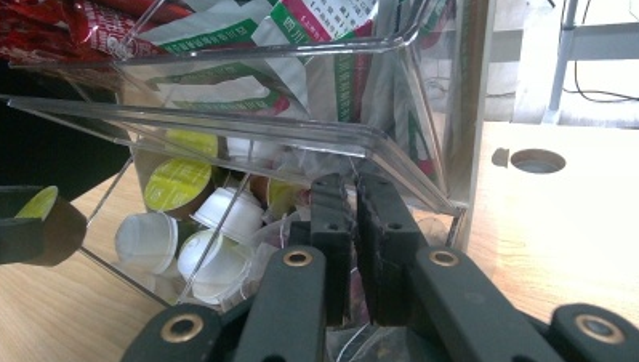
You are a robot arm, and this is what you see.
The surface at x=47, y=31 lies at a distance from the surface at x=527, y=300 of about 33 cm.
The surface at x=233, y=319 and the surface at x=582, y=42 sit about 191 cm from each other.
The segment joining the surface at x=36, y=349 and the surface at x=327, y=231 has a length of 34 cm.
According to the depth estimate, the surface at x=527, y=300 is 23 cm from the camera.
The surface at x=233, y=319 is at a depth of 6 cm.
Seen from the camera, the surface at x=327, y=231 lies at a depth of 8 cm.
